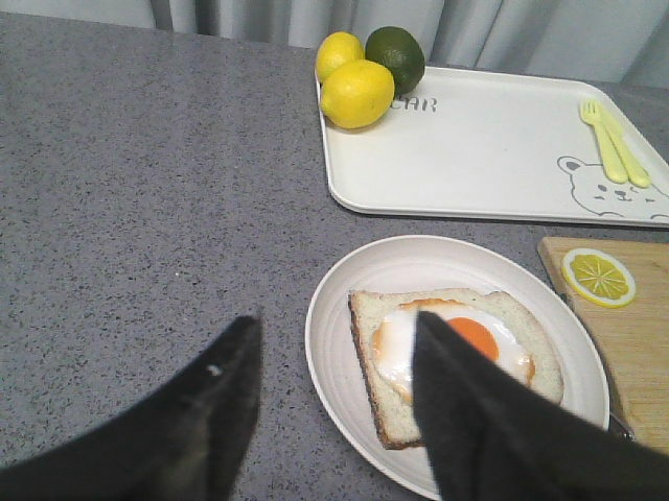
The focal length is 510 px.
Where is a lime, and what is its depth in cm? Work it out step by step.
Pixel: (391, 46)
Edge pixels: (376, 31), (418, 81)
Size in the image = sqrt((418 - 376)**2 + (81 - 31)**2) = 65 px
Real size ~ 7.4 cm
Distance = focal length * real size / size in the image = 510 * 7.4 / 65 = 58.1 cm
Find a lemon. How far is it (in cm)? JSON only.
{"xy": [593, 271], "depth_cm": 41.6}
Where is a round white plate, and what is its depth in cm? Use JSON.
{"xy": [405, 263], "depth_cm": 40.5}
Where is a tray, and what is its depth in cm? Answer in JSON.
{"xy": [486, 145], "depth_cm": 56.0}
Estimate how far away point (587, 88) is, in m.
0.671
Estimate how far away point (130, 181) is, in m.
0.436
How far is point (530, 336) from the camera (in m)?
0.363
